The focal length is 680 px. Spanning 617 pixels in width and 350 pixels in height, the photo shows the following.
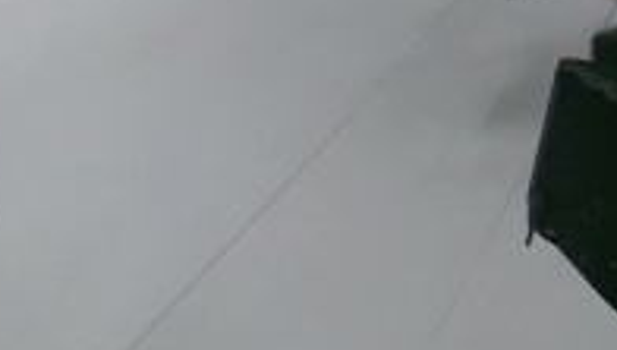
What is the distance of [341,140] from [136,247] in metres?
0.130

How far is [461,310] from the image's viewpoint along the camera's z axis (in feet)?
0.969

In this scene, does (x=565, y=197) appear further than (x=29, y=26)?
No

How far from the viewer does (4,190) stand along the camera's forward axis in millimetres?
301

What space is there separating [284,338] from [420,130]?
16.2 centimetres

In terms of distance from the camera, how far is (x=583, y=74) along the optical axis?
0.319 feet

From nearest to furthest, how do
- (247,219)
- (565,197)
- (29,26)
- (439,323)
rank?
(565,197) → (439,323) → (247,219) → (29,26)

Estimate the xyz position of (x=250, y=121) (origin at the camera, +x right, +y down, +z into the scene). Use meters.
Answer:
(-0.032, -0.029, 0.369)

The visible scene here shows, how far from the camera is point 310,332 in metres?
0.273

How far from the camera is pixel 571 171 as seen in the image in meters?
0.099

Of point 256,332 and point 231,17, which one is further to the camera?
point 231,17

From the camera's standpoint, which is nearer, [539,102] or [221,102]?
[221,102]

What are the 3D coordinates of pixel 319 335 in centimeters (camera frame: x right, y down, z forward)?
(0.3, 6.3, 27.3)

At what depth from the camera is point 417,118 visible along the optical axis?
0.394 meters

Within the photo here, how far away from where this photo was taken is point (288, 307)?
28.0 centimetres

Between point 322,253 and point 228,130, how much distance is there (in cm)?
9.3

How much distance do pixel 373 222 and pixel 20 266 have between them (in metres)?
0.159

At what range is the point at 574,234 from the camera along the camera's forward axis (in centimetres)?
9.8

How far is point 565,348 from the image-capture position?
0.290m

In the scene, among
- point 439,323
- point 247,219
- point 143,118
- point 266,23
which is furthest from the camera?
point 266,23

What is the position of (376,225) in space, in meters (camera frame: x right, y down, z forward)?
(0.030, 0.023, 0.324)

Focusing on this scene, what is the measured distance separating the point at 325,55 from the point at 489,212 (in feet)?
0.482

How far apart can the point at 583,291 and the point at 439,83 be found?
0.511ft
